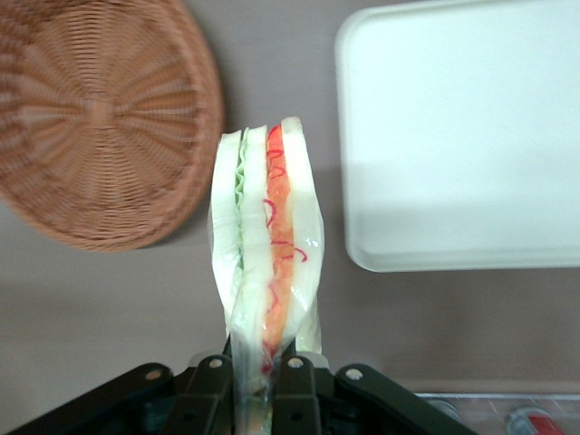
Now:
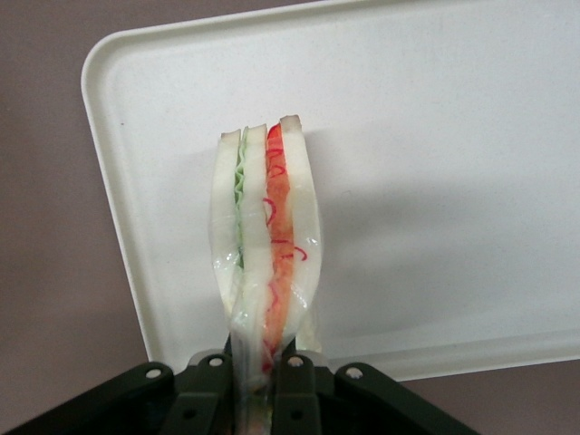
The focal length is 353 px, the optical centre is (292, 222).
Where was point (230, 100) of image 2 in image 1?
[433, 58]
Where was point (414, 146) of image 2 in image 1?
[562, 96]
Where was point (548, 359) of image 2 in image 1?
out of view
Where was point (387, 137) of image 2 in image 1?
[542, 89]
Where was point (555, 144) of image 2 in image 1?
out of view
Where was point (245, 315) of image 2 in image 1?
moved
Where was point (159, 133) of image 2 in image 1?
[380, 79]
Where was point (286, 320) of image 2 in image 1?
moved
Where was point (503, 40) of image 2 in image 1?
out of view
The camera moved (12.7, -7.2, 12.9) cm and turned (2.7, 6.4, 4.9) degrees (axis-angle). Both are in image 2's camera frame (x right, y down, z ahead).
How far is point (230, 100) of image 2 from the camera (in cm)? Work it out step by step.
Match in image 1: (433, 58)
Lens distortion: small
With the camera's turn undone = (433, 58) rotated by (-2.7, -6.4, -4.9) degrees = (374, 74)
Disparity in x = 374 - 230 = 144 px
Pixels from centre = 374 - 292 = 82 px
Depth = (focal length · move right - pixels from centre · move ahead) / disparity = (353 · 12.7 - 82 · 12.9) / 144 = (4483.1 - 1057.8) / 144 = 3425.3 / 144 = 23.8 cm
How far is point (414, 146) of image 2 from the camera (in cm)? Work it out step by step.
Match in image 1: (562, 96)
Lens distortion: small
With the camera's turn undone = (562, 96) rotated by (-2.7, -6.4, -4.9) degrees = (491, 104)
Disparity in x = 491 - 414 = 77 px
Pixels from centre = 491 - 292 = 199 px
Depth = (focal length · move right - pixels from centre · move ahead) / disparity = (353 · 12.7 - 199 · 12.9) / 77 = (4483.1 - 2567.1) / 77 = 1916 / 77 = 24.9 cm
